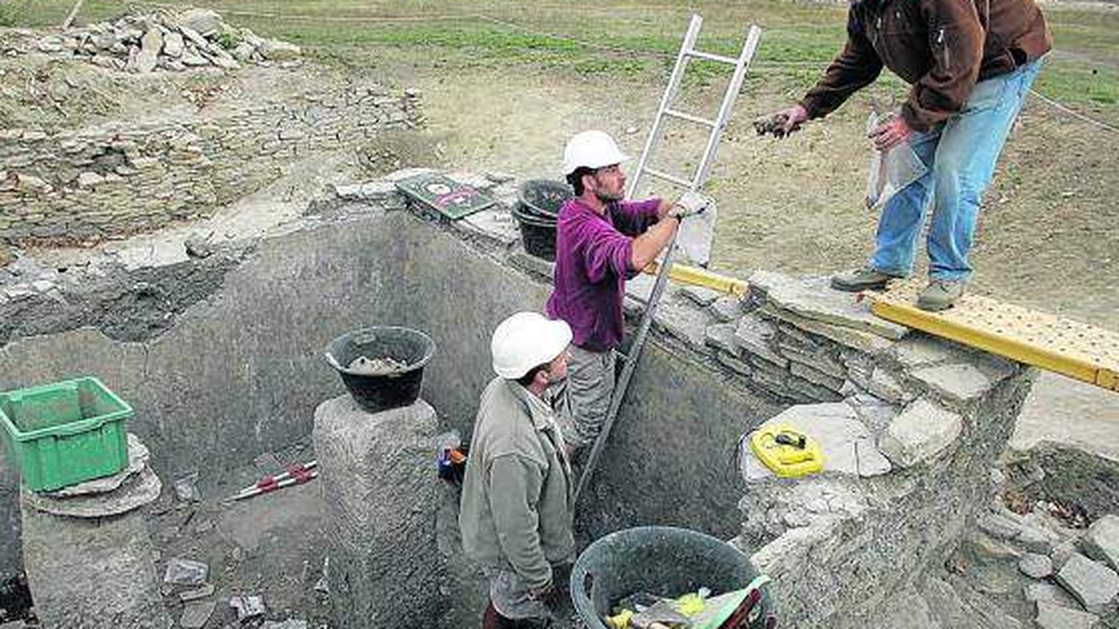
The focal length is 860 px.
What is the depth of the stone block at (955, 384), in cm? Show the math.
Opposite edges: (913, 379), (991, 379)
Physical size: about 34.6 cm
Size in pixels = 991 - 913 = 78 px
Distance = focal length * physical size / size in pixels = 860 * 34.6 / 78 = 381.5 cm
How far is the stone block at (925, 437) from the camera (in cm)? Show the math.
Opposite edges: (892, 464), (949, 410)
Physical size: about 32.5 cm
Size in pixels = sqrt((949 - 892)^2 + (464 - 410)^2) = 79 px
Distance = focal length * physical size / size in pixels = 860 * 32.5 / 79 = 353.8 cm
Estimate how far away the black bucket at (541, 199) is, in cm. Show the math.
Opposite edges: (517, 195), (572, 195)
Physical size: about 39.1 cm
Size in pixels = 572 - 517 = 55 px
Distance = focal length * physical size / size in pixels = 860 * 39.1 / 55 = 611.4 cm
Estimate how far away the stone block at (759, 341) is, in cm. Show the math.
Opposite edges: (734, 333), (787, 362)
Physical size: about 31.3 cm
Size in pixels = sqrt((787 - 734)^2 + (362 - 333)^2) = 60 px
Distance = focal length * physical size / size in pixels = 860 * 31.3 / 60 = 448.6 cm
